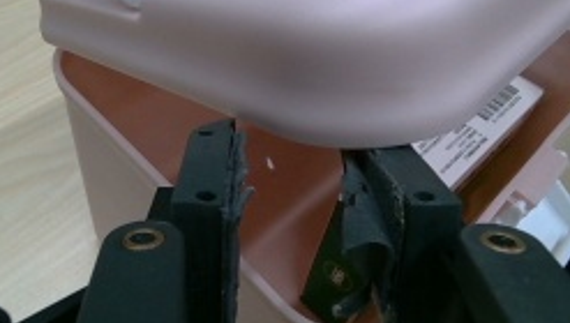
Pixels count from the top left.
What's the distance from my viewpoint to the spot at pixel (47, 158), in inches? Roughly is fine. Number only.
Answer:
12
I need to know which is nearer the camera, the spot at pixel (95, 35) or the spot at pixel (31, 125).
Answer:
spot at pixel (95, 35)
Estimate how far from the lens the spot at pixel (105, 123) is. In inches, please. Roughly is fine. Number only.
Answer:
7
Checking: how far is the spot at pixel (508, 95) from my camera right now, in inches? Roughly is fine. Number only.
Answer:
10
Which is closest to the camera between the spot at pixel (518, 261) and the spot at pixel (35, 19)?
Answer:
spot at pixel (518, 261)
